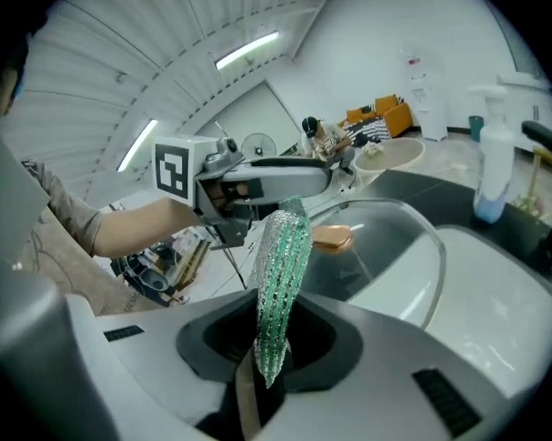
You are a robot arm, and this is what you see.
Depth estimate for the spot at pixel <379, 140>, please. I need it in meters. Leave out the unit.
1.804

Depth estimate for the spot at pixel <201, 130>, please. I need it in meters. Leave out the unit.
3.020

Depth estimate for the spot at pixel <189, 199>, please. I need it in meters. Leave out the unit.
0.131

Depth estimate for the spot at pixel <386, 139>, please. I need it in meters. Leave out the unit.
1.658

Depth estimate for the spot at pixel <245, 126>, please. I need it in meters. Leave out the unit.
3.180

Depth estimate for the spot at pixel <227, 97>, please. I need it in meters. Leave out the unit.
2.653

